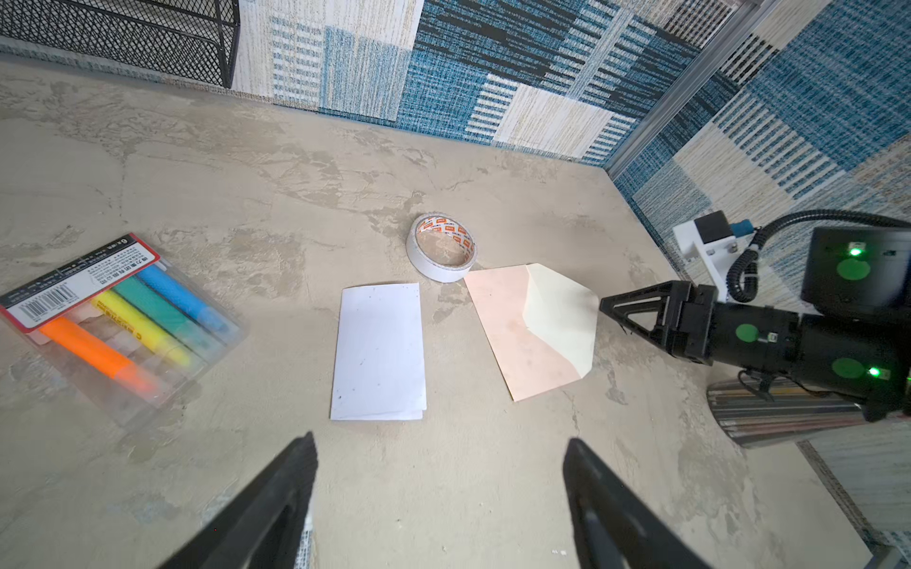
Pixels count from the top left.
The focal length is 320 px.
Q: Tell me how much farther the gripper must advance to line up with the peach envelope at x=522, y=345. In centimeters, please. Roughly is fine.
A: 25 cm
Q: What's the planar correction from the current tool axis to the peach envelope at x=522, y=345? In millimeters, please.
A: right by 108 mm / down by 162 mm
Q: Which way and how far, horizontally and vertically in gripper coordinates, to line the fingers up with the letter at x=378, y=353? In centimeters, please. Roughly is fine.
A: left by 5 cm / down by 11 cm
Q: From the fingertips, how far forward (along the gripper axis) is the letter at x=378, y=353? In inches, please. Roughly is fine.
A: 7 in
